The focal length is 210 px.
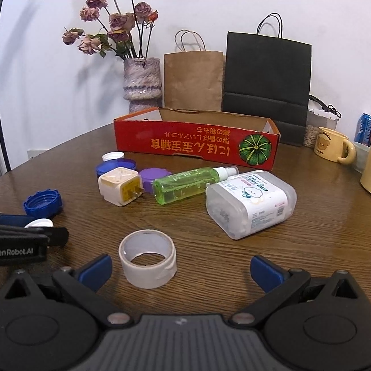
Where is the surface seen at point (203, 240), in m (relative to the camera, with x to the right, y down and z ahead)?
(0.017, 0.054, 0.203)

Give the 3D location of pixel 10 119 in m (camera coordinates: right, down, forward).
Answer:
(-1.180, -0.488, 1.018)

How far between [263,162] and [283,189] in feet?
0.550

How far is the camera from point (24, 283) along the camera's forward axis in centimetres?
6.0

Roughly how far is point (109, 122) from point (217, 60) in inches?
20.39

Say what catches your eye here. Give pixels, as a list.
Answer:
- white tape roll (148,262)

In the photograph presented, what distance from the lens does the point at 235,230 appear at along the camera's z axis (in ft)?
0.647

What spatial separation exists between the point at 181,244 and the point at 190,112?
1.552 feet

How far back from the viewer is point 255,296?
0.143 m

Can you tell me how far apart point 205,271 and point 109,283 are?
0.081 metres

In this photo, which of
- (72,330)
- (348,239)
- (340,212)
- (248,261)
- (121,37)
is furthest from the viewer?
(121,37)

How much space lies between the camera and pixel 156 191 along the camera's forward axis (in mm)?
253

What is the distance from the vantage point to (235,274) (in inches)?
6.50

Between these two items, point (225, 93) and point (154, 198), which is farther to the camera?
point (225, 93)

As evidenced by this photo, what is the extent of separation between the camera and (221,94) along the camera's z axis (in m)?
0.622

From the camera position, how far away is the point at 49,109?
35.63 inches

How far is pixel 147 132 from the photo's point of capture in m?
0.407

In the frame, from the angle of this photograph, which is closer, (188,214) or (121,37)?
(188,214)
